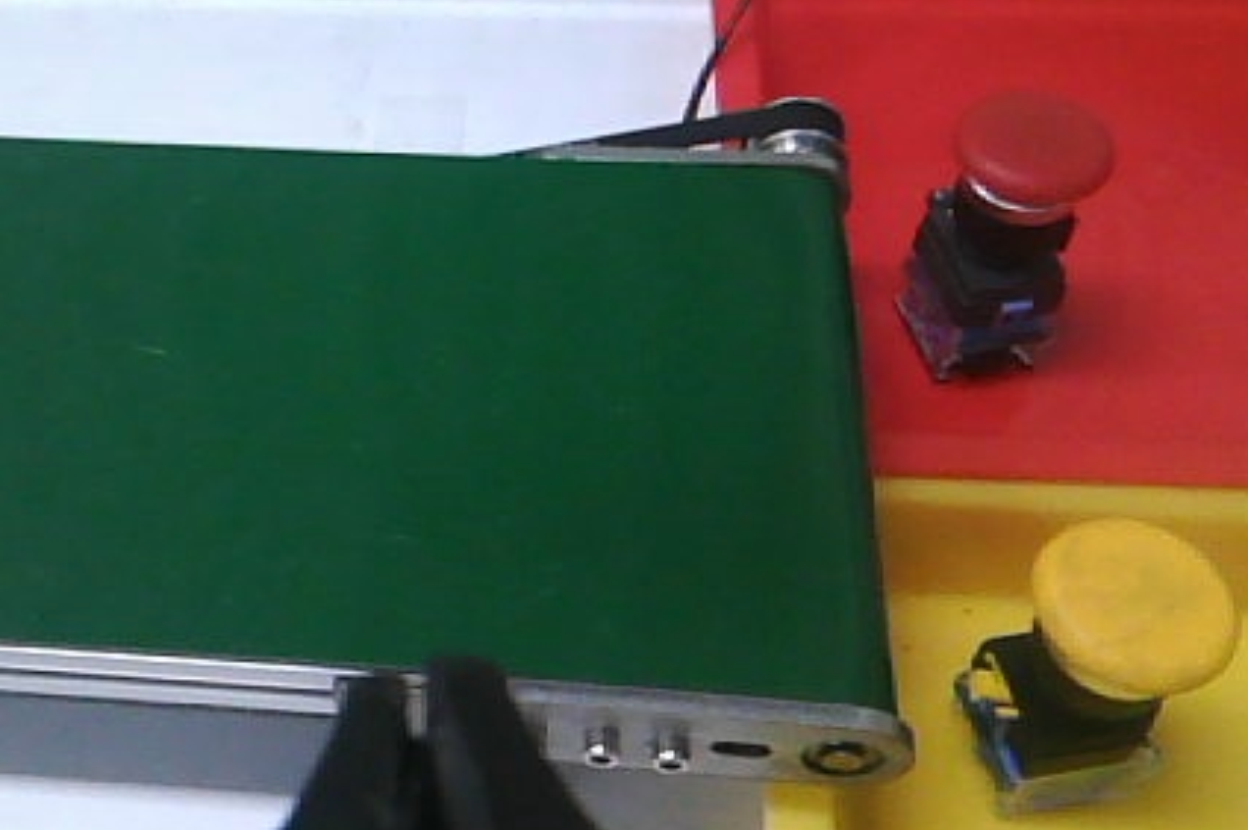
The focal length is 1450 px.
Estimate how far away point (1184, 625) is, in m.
0.279
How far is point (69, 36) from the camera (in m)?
0.526
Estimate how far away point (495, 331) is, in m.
0.343
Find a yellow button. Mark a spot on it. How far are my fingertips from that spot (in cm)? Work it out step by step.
Where the fingertips would meet: pixel (448, 784), depth: about 11.7 cm
Yellow button: pixel (1137, 613), depth: about 28.1 cm
Ahead = object depth - fingertip depth = 28.1 - 11.7 = 16.4 cm
Right of the fingertips: about 13.7 cm
Down from the fingertips: about 1.2 cm
Distance = sqrt(ahead^2 + right^2 + down^2) = sqrt(16.4^2 + 13.7^2 + 1.2^2) = 21.4 cm
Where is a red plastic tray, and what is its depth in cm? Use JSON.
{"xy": [1181, 1], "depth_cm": 50.1}
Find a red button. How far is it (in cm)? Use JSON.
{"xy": [1031, 148], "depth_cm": 35.8}
